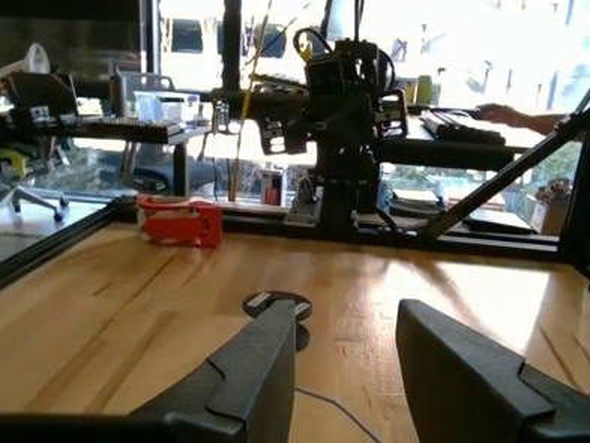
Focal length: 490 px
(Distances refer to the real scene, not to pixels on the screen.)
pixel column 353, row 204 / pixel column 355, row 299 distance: 22.9 cm
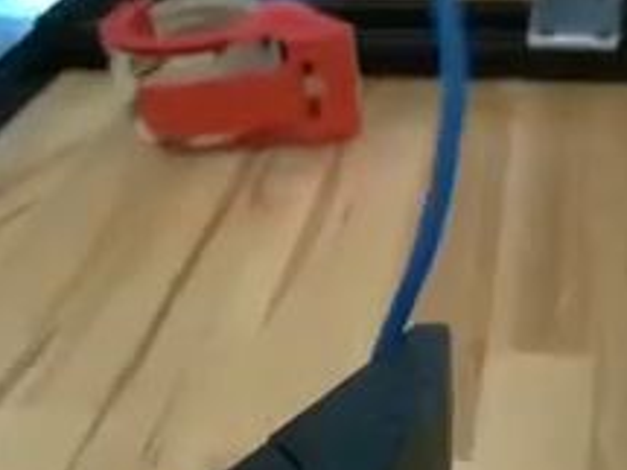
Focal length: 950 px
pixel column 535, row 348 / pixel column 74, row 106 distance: 32.7 cm
